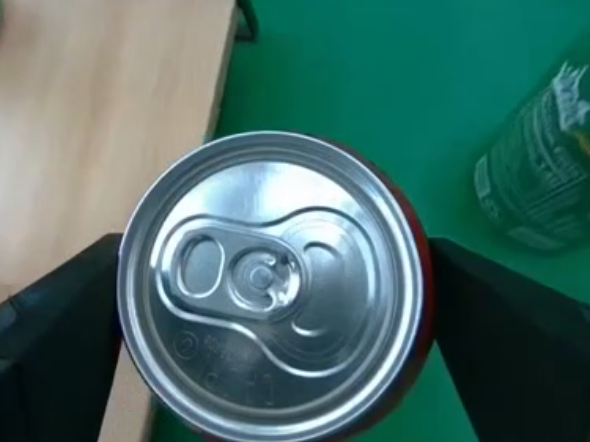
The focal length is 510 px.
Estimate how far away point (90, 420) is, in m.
0.08
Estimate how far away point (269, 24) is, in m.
0.30
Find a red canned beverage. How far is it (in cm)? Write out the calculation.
Pixel: (277, 280)
Edges: (118, 289), (430, 289)
Size in the image = 430 - 118 = 312 px
Physical size ~ 5.4 cm
Distance = focal length * physical size / size in the image = 510 * 5.4 / 312 = 8.8 cm
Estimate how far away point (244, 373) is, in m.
0.09
